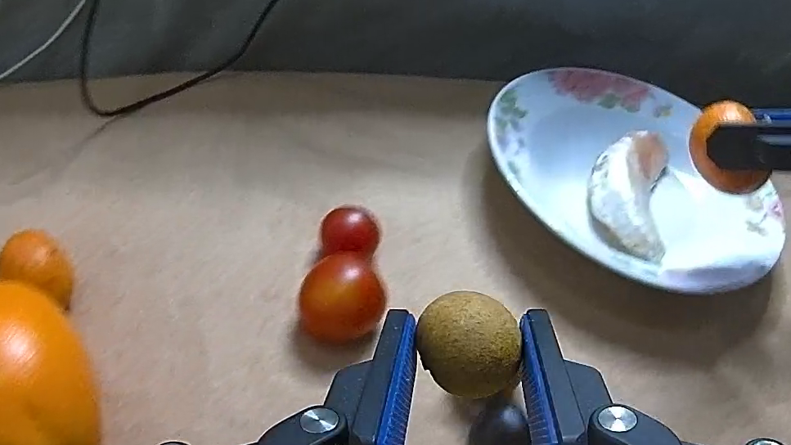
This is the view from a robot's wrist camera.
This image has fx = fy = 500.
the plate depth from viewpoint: 29.2 cm
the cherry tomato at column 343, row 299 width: 3.1 cm
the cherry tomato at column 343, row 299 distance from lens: 16.7 cm
